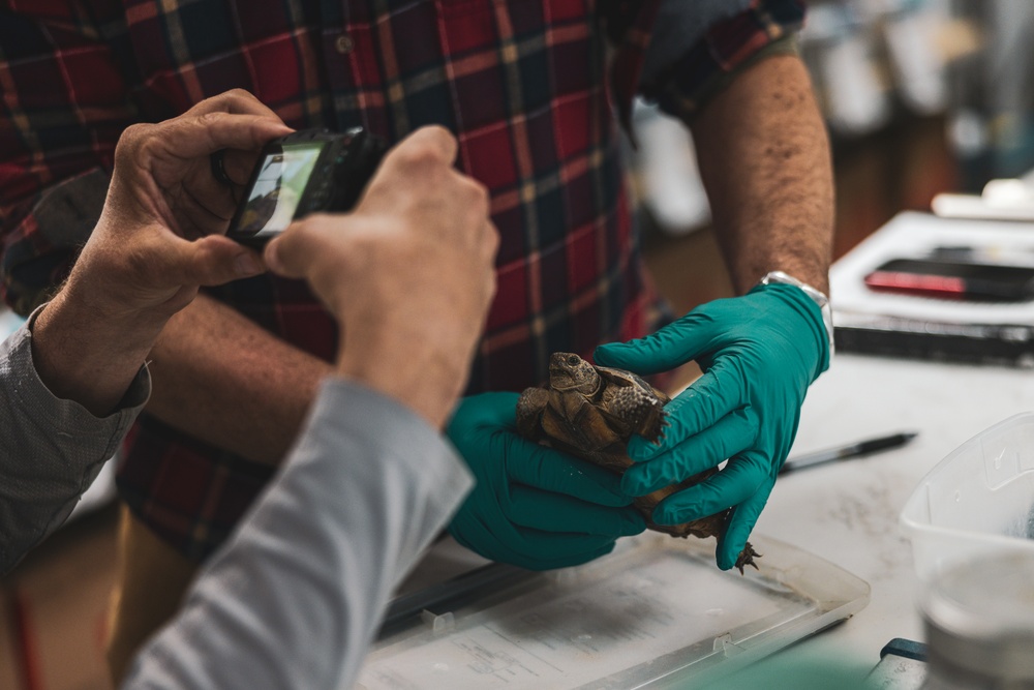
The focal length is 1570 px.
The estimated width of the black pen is 0.4 inches.
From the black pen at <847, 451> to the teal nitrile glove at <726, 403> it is 10.1 inches.
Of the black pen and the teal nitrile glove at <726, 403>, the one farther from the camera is the black pen.
